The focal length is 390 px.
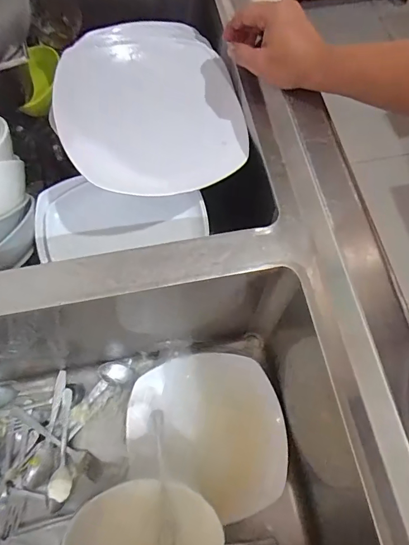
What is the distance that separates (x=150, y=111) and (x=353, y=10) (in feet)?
6.879

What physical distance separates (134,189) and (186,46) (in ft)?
0.799

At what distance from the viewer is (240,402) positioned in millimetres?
617

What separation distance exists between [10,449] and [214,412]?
0.325m

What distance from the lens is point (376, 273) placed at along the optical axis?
0.387 meters

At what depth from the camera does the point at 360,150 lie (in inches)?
63.12

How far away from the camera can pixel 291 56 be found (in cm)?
43.9

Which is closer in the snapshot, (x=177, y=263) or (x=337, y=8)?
(x=177, y=263)

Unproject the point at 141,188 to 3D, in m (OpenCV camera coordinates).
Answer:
(-0.074, -0.098, 0.462)

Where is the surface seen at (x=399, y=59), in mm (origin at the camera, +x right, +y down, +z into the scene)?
(190, -208, 384)

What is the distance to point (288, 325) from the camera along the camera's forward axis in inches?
24.54

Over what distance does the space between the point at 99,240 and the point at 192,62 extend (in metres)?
0.278

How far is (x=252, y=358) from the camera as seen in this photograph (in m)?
0.633

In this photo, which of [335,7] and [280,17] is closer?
[280,17]

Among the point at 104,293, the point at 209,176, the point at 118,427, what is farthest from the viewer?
the point at 118,427

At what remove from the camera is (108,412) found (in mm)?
636

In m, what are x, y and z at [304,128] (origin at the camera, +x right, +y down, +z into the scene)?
(0.114, -0.164, 0.451)

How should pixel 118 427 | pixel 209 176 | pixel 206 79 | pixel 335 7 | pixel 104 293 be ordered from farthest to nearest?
pixel 335 7 > pixel 118 427 > pixel 206 79 > pixel 209 176 > pixel 104 293

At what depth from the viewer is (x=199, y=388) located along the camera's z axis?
2.044 ft

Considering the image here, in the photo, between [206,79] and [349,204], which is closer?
[349,204]

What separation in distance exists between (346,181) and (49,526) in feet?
2.087

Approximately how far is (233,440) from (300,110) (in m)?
0.468

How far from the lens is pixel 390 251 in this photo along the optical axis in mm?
1468
